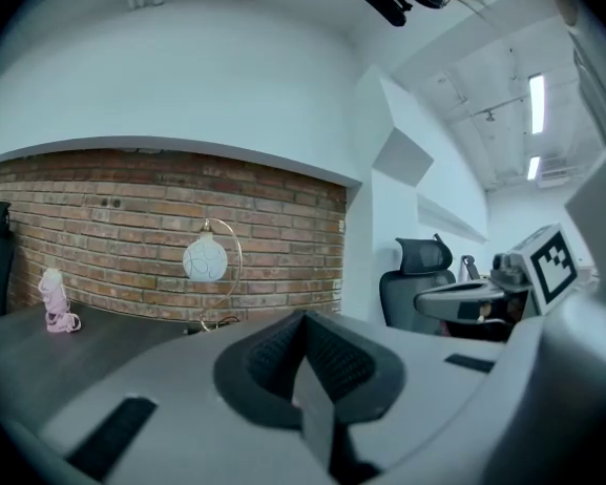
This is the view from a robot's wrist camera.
From the camera, how far is the point at column 293, row 289? Tell me briefly.
Depth: 704 mm.
Depth estimate for the point at column 232, row 185, please. Tell me briefly.
Its depth is about 599 mm.
Along the viewing direction, how far away is the point at column 367, row 235? Tell me briefly.
Its depth is about 682 mm.
I need the actual distance from the point at column 367, row 235 to the point at column 304, row 102, not the on-screen one. Tell me briefly.
Close to 692 mm.
What distance is there between the point at column 293, row 289 and the point at column 232, row 185? Tell me briefly.
521 mm
Work out how far the point at column 409, row 215 is from the camera's viewpoint. Tell me briefly.
It's roughly 768 mm from the lens.
